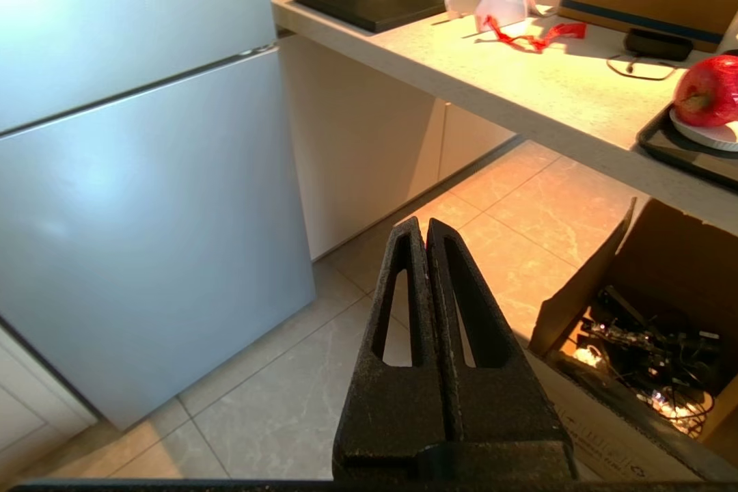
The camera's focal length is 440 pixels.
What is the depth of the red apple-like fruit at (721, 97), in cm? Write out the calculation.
Actual size ≈ 7.1 cm
Edge pixels: (708, 59), (730, 121)
Size in pixels = √((730 - 708)² + (121 - 59)²) = 66 px
Depth = focal length · actual size / size in pixels = 440 · 7.1 / 66 = 47.3 cm
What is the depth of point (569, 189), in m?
1.673
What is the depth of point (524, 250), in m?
1.459
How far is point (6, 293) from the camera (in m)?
0.718
